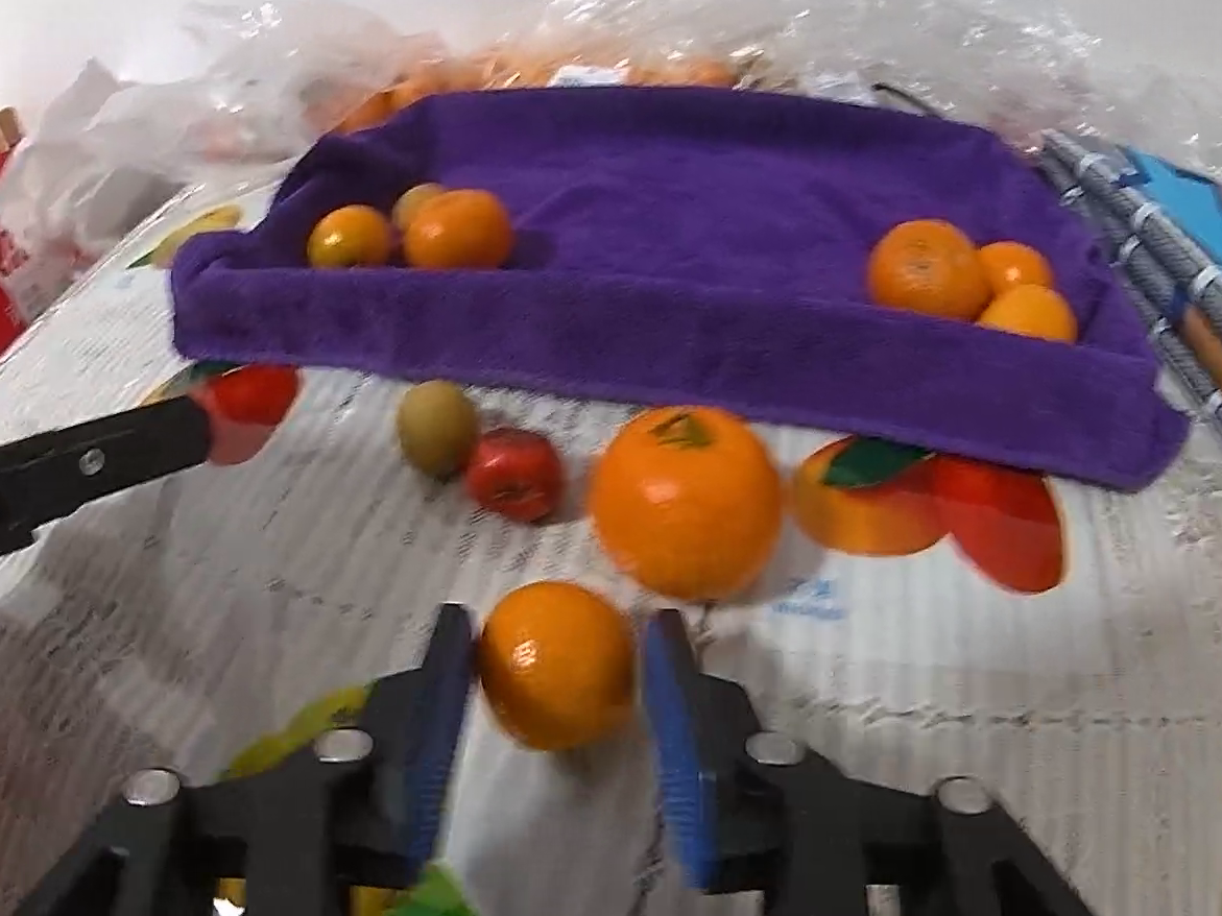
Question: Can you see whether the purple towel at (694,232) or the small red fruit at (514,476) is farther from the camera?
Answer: The purple towel

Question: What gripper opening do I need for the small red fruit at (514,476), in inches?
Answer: Approximately 0.9 inches

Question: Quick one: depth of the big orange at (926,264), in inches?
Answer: Approximately 6.8 inches

